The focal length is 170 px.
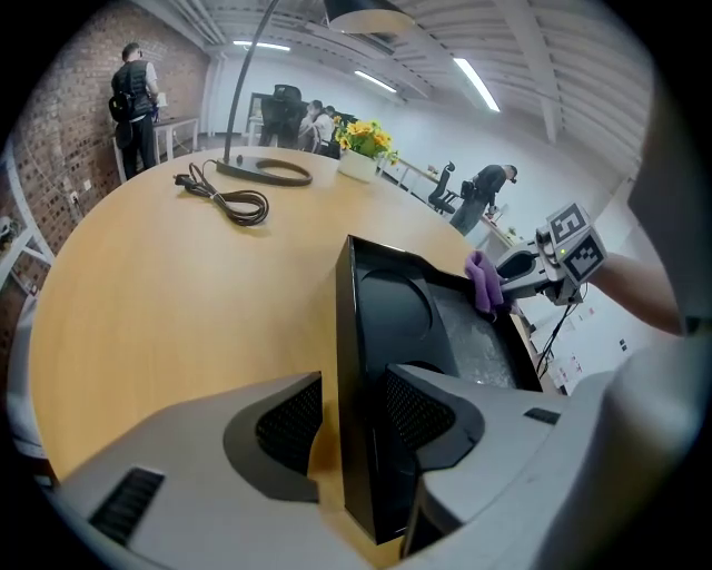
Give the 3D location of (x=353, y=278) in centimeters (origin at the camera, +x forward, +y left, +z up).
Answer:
(14.2, 0.2, 0.4)

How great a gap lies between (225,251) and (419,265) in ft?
0.746

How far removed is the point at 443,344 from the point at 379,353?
0.229 feet

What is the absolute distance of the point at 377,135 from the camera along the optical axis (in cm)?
38.9

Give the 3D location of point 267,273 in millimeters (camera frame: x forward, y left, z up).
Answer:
(157, 87, 10)

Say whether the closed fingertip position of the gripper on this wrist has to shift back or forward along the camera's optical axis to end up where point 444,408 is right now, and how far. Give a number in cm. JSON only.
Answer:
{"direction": "back", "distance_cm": 5.1}

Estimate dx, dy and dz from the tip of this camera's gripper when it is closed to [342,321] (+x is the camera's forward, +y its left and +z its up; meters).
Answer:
(0.031, 0.020, 0.021)

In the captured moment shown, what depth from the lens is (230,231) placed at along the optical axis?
171mm

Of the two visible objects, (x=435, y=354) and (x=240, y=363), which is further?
(x=435, y=354)

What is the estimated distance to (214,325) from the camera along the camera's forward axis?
108 mm

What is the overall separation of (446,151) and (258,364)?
4.546 meters

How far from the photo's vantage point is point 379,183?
1.876ft

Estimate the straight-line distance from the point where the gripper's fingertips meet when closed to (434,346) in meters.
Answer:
0.079

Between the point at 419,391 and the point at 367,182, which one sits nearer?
the point at 419,391

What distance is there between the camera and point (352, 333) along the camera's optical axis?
0.415ft

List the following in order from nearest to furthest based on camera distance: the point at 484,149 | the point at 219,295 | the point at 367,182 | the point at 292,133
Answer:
the point at 219,295
the point at 367,182
the point at 292,133
the point at 484,149

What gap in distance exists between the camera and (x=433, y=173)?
275.4 cm

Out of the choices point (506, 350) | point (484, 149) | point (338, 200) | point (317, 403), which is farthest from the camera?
point (484, 149)

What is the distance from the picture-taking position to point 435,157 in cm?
311.1

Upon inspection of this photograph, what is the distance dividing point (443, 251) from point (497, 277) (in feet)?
0.581

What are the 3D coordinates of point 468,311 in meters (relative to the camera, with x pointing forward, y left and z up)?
(0.225, -0.170, -0.042)

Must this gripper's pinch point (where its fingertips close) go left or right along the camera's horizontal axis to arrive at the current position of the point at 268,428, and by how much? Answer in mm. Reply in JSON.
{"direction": "left", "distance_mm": 45}

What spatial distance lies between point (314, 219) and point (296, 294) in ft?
0.467

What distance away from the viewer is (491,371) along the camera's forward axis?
16.2cm

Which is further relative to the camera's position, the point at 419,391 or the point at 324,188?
the point at 324,188

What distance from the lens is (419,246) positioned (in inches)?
13.36
